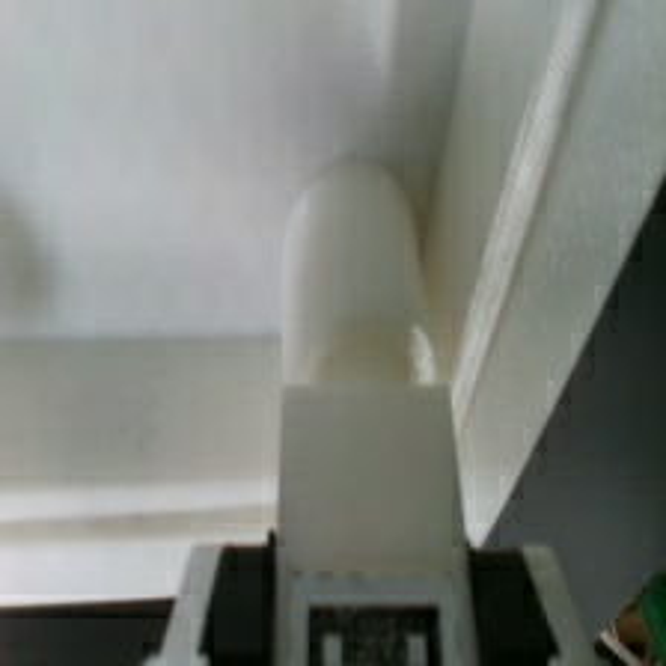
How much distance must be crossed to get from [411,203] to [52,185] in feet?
0.266

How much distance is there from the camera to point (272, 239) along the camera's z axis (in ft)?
0.379

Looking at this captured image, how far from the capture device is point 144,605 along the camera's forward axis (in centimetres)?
20.5

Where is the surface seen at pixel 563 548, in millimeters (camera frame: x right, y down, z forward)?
(107, 59, 223)

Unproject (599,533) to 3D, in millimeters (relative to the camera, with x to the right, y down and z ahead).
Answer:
(122, 54, 220)

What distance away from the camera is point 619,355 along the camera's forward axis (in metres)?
0.156

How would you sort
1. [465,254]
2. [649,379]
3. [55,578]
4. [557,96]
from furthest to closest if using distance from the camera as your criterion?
[649,379]
[55,578]
[465,254]
[557,96]

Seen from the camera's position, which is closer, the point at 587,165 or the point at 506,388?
the point at 587,165

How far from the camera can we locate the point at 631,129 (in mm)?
78

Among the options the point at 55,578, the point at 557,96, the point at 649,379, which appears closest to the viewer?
the point at 557,96

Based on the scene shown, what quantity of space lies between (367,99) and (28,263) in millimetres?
82

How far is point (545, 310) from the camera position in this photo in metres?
0.097

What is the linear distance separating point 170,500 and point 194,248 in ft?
0.113

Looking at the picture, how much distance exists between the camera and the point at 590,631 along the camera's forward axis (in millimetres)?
284

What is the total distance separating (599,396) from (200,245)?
138mm

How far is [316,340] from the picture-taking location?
0.097m

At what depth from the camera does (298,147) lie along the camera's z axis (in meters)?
0.104

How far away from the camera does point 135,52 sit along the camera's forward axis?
9.1 cm

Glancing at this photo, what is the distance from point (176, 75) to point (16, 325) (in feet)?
0.203

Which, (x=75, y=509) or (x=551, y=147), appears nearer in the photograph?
(x=551, y=147)

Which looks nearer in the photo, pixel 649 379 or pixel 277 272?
pixel 277 272

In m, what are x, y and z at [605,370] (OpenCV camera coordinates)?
(0.090, 0.008, 0.159)
